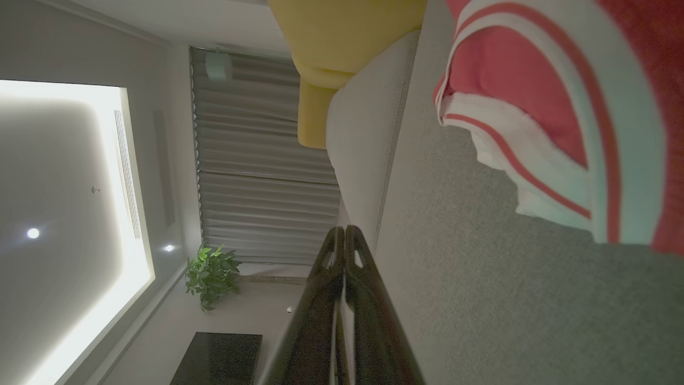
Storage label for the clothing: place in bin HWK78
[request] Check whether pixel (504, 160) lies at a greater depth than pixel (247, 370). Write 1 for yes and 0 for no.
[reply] 0
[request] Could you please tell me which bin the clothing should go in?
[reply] The clothing should go in bin HWK78.
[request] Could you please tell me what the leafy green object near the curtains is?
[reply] A plant
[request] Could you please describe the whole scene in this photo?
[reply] The photo shows a room turned on its side, with a grey upholstered seat, yellow cushioned pieces and a red and white garment lying on the grey fabric. In the background there are closed grey curtains, a leafy green plant and a ceiling with bright recessed lighting. A dark two-fingered gripper reaches in from the bottom edge.
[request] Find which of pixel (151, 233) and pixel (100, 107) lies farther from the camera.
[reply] That's pixel (151, 233).
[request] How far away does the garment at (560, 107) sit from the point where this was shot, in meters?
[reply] 0.09 m from the camera.
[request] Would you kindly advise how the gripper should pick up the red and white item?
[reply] Gently pinch a loose fold of the fabric and lift it slowly so that it doesn't snag or stretch.
